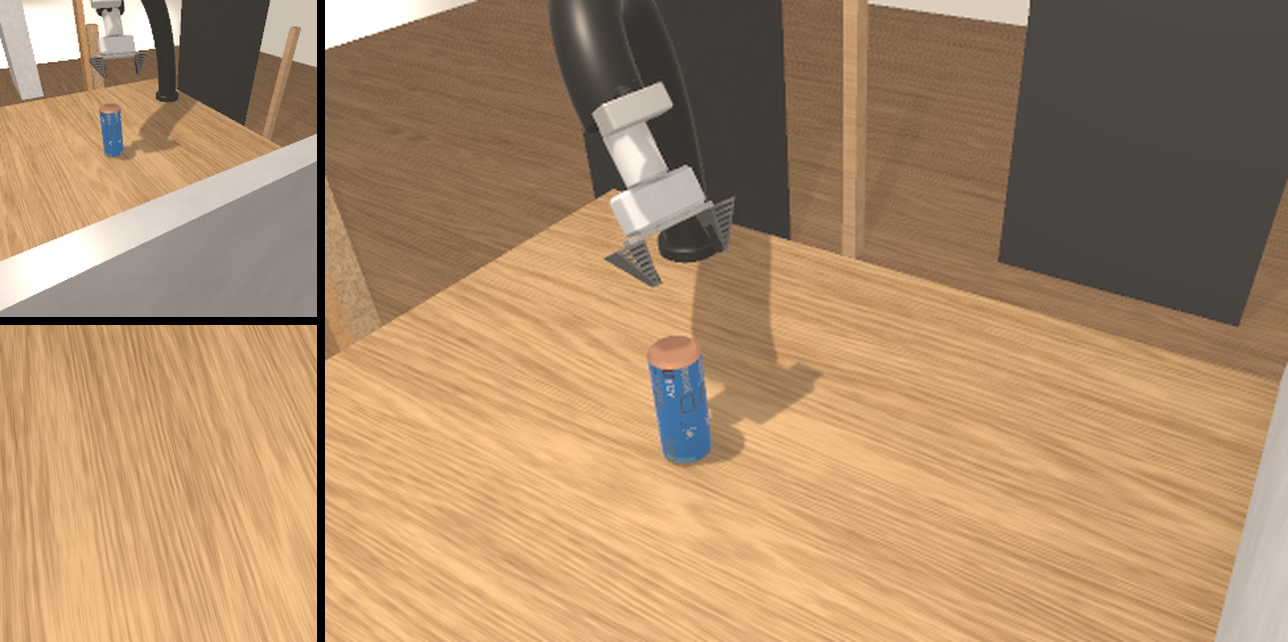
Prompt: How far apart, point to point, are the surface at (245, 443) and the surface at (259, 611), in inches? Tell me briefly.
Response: As the crow flies, the surface at (245, 443) to the surface at (259, 611) is 5.9in.

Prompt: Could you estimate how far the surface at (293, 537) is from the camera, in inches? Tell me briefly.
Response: The surface at (293, 537) is at a depth of 15.5in.

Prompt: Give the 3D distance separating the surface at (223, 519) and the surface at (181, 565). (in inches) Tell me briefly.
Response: The segment joining the surface at (223, 519) and the surface at (181, 565) has a length of 2.0in.

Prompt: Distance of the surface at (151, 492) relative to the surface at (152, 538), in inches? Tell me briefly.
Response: The distance from the surface at (152, 538) to the surface at (151, 492) is 1.7in.

